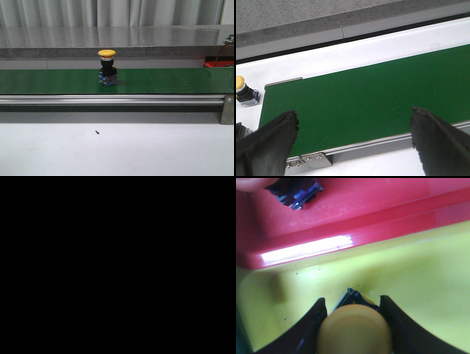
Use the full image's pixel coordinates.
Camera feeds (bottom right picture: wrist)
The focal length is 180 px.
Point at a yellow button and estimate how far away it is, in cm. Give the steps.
Position in the image: (355, 329)
Edges: (320, 329), (389, 329)
Size in pixels = 389 - 320 = 69 px
True size ≈ 3.4 cm
Depth = focal length · true size / size in pixels = 180 · 3.4 / 69 = 8.9 cm
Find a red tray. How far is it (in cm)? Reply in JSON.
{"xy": [382, 214], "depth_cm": 14.9}
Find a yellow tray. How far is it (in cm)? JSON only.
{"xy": [426, 273], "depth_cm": 17.0}
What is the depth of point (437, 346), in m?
0.063
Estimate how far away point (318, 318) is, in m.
0.088
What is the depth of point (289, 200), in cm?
13.5
